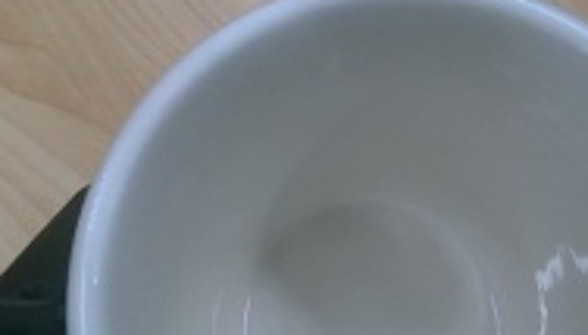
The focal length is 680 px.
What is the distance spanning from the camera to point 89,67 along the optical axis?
1.037 ft

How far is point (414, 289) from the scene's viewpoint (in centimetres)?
9.5

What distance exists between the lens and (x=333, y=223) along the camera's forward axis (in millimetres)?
96

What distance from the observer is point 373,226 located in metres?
0.096

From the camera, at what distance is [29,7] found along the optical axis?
0.324 metres

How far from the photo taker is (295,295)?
0.095 m

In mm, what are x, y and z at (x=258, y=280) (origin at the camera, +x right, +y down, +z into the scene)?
(-5, 16, 95)

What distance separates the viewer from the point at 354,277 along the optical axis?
0.315 feet

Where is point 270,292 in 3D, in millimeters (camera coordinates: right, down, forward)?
(-3, 17, 95)

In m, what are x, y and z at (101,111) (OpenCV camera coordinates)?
(-0.086, -0.025, 0.310)

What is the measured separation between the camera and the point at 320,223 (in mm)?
96

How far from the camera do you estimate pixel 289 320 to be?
0.311 ft
